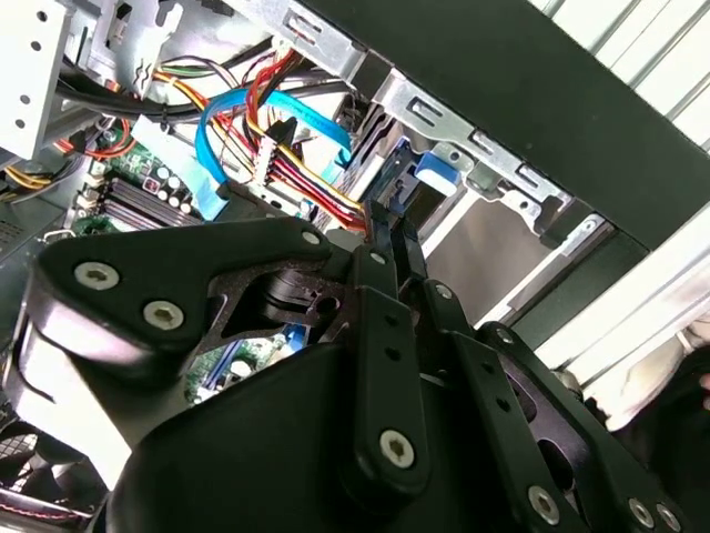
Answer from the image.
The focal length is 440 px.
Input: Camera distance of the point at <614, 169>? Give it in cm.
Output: 15.4 centimeters.
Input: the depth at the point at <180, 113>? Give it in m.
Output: 0.269 meters.
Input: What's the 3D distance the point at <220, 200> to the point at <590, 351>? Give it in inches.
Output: 16.6 inches.
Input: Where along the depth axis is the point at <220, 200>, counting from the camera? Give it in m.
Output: 0.127 meters.
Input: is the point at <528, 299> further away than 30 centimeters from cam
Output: No.
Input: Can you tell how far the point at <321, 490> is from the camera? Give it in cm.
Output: 6.2 centimeters.
